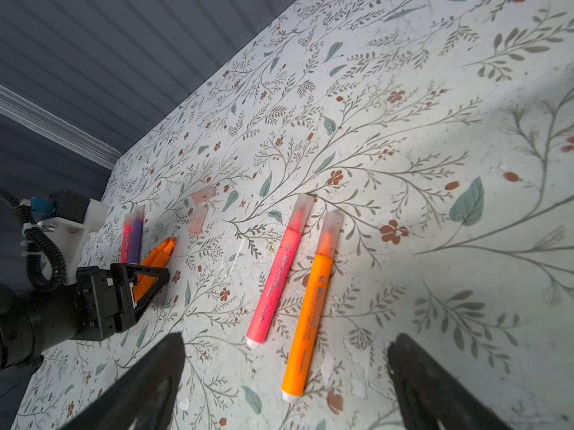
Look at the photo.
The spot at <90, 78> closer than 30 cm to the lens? No.
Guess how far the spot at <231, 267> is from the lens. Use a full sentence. Looking through the camera, the spot at <231, 267> is about 27.0 cm away.
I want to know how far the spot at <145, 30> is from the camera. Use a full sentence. The spot at <145, 30> has a depth from the camera of 50.5 cm.
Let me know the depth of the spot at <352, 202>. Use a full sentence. Looking through the camera, the spot at <352, 202> is about 21.0 cm away.
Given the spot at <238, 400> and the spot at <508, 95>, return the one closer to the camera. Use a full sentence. Measured from the camera, the closer of the spot at <238, 400> and the spot at <508, 95> is the spot at <508, 95>.
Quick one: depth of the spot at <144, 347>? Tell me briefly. The spot at <144, 347> is at a depth of 30.8 cm.
